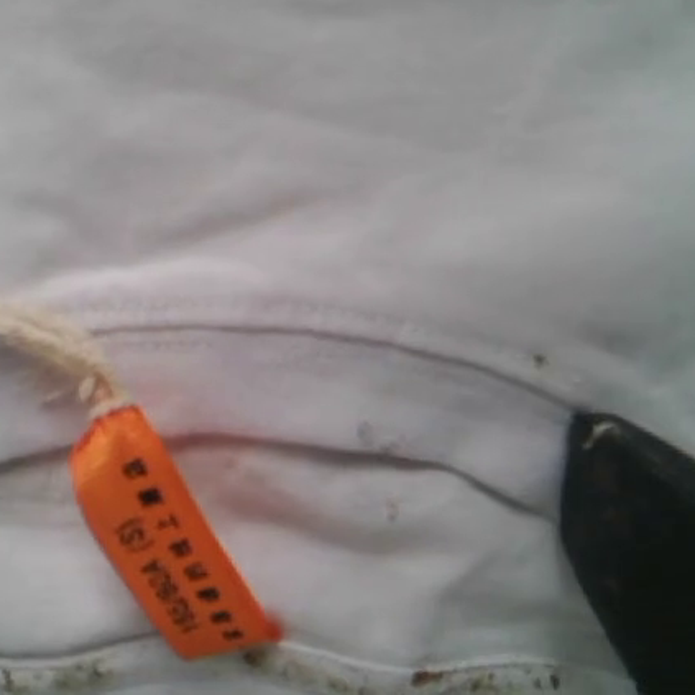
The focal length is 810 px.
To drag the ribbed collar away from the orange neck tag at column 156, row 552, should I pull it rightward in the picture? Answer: yes
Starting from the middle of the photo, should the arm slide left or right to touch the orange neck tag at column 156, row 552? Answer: left
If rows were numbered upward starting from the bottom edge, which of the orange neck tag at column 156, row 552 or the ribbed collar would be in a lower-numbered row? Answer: the orange neck tag
